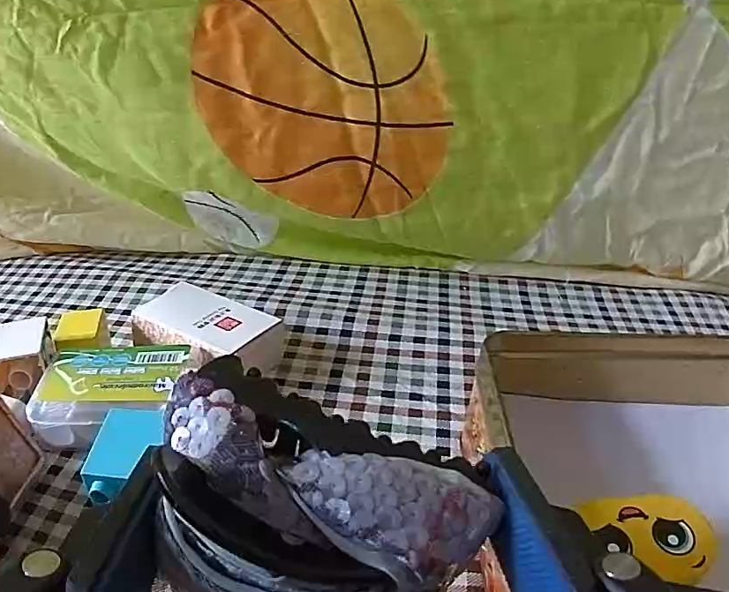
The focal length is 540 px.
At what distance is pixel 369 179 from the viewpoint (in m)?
0.325

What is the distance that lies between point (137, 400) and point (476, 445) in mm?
142

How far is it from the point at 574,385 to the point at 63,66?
34.8 cm

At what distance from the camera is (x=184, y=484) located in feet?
0.276

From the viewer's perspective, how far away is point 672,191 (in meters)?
0.329

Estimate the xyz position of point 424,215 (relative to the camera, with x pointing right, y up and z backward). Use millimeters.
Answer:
(38, 51, -341)

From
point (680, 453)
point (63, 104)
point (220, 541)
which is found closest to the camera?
point (220, 541)

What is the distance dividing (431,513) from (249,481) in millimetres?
31

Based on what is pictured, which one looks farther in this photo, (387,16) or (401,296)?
(401,296)

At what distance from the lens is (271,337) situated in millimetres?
273

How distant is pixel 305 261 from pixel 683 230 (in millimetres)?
280

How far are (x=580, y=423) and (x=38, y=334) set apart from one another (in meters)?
0.272

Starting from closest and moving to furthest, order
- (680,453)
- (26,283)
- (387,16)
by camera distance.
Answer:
(680,453)
(387,16)
(26,283)

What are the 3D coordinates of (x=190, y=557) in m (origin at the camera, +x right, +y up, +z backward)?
(-0.029, -0.044, -0.080)

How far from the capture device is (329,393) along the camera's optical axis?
26.7cm

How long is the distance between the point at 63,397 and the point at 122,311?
0.117 m

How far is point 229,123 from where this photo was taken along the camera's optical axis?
30.5cm

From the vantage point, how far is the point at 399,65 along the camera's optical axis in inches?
11.50

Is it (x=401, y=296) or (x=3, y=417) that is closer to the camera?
(x=3, y=417)

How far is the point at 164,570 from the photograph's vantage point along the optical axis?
8.5 centimetres

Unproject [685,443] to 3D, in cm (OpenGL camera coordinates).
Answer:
(16.0, -7.1, -22.8)

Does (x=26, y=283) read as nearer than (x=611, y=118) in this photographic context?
No

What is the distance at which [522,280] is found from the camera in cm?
38.1
